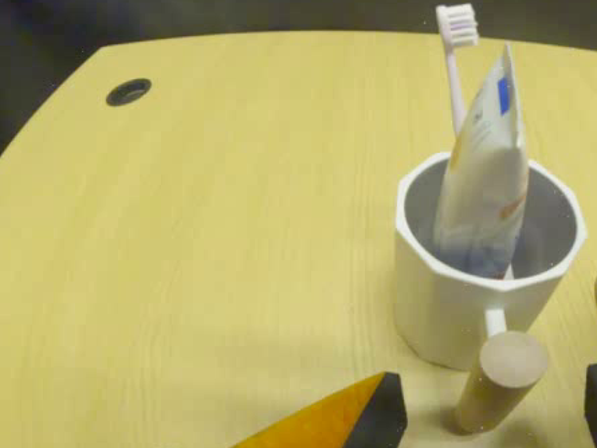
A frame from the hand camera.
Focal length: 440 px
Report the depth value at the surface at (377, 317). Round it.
10 inches
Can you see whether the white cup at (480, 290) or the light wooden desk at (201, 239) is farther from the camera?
the light wooden desk
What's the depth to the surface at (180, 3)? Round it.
23 inches
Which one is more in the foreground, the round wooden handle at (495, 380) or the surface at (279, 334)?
the round wooden handle at (495, 380)
